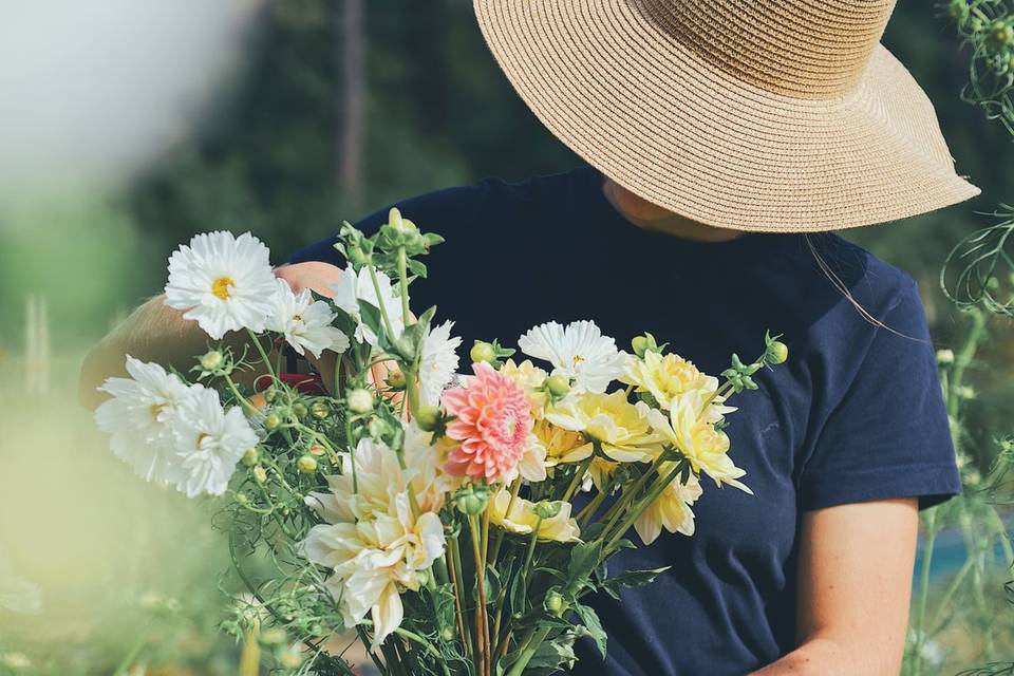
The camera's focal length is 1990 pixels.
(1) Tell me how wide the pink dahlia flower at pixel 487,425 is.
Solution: 8 centimeters.
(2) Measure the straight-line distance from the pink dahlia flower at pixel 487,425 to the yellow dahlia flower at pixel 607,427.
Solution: 11 centimeters.
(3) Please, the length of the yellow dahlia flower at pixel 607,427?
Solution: 9 centimeters.
